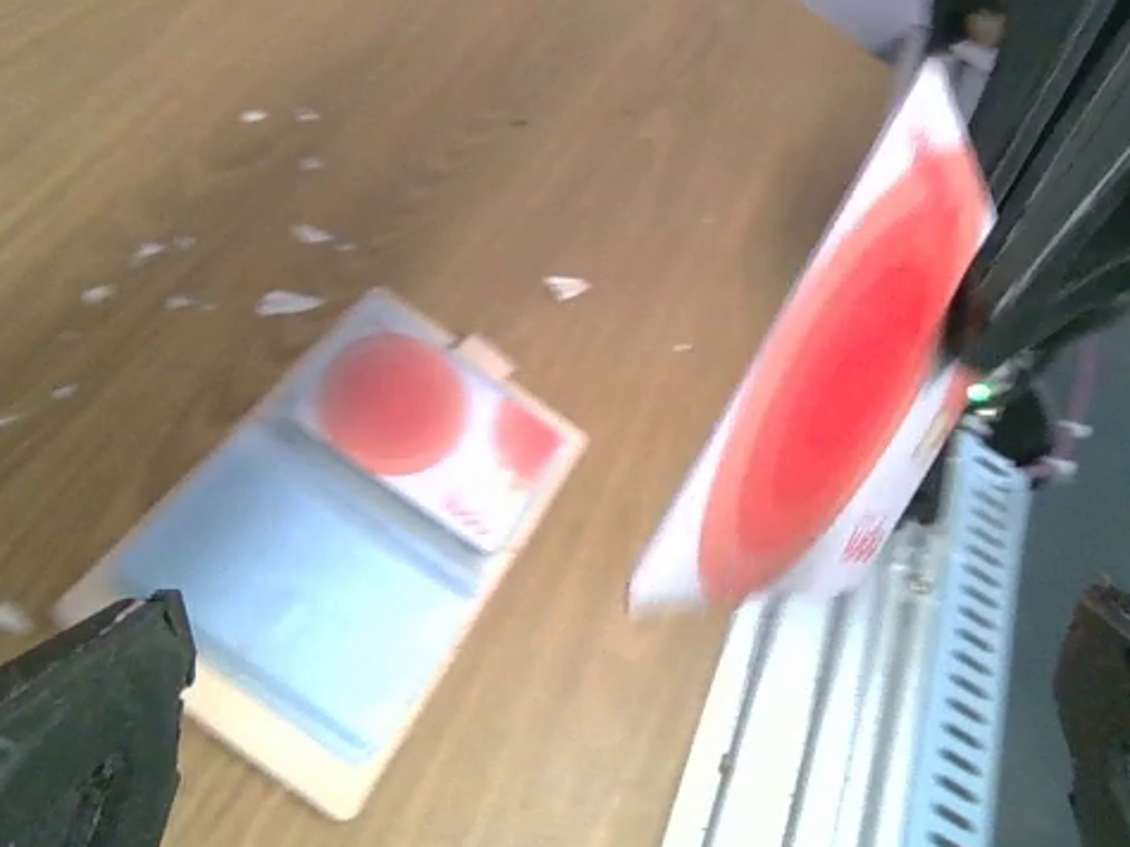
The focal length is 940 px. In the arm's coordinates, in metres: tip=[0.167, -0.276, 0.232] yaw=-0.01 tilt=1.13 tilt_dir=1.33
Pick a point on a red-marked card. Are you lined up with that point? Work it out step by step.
Red-marked card: at (845, 406)
Spot straight below the gripper: (618, 651)
Offset right in the picture ~ 0.018 m
Offset up in the picture ~ 0.022 m
Picture right, in the arm's axes = (cos(yaw), sin(yaw)) = (cos(-0.01), sin(-0.01)) = (1.000, -0.010)
Picture up, in the arm's axes = (-sin(yaw), cos(yaw)) = (0.010, 1.000)
Move = offset right * picture right + offset up * picture up = 0.018 * (1.000, -0.010) + 0.022 * (0.010, 1.000) = (0.018, 0.022) m
Target = tip + move = (0.167, -0.276) + (0.018, 0.022) = (0.185, -0.254) m
Length of the move = sqrt(0.018**2 + 0.022**2) = 0.028 m
Lined up (within 0.02 m)? 0.028 >= 0.02, so no
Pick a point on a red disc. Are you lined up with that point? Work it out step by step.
Red disc: at (389, 394)
Spot straight below the gripper: (618, 651)
Offset right in the picture ~ 0.009 m (measured in the arm's xy plane; from this camera angle, the point appears left of the landing spot)
Offset up in the picture ~ 0.150 m
Picture right, in the arm's axes = (cos(yaw), sin(yaw)) = (cos(-0.01), sin(-0.01)) = (1.000, -0.010)
Picture up, in the arm's axes = (-sin(yaw), cos(yaw)) = (0.010, 1.000)
Move = offset right * picture right + offset up * picture up = 0.009 * (1.000, -0.010) + 0.150 * (0.010, 1.000) = (0.010, 0.150) m
Target = tip + move = (0.167, -0.276) + (0.010, 0.150) = (0.177, -0.126) m
Length of the move = sqrt(0.010**2 + 0.150**2) = 0.150 m
Lined up (within 0.02 m)? 0.150 >= 0.02, so no
